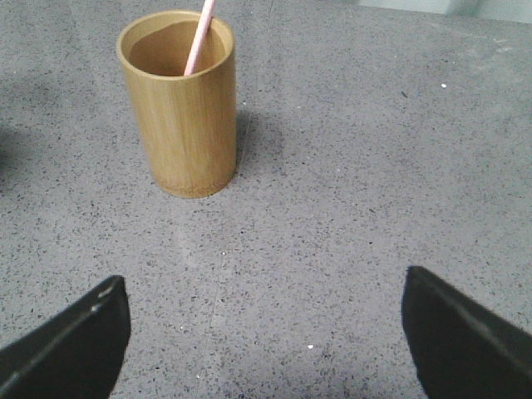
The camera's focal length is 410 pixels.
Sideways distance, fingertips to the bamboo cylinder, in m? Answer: 0.057 to the left
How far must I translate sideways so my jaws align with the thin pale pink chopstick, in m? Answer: 0.044 to the left
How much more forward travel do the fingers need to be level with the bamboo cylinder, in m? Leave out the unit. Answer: 0.181
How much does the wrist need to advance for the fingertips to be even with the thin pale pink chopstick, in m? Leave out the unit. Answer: 0.224
